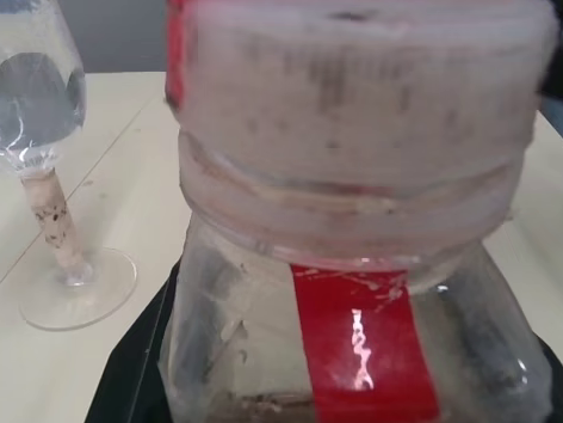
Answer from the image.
nearer of point x=132, y=385 and point x=20, y=25 ... Point x=132, y=385
farther from lens, point x=90, y=292 or point x=60, y=34 ... Point x=90, y=292
more remote of point x=2, y=394 and point x=129, y=338 ... Point x=2, y=394
point x=2, y=394 to point x=132, y=385 straight line ... 208 mm
sensor-to-point x=25, y=408 distance ... 217 mm
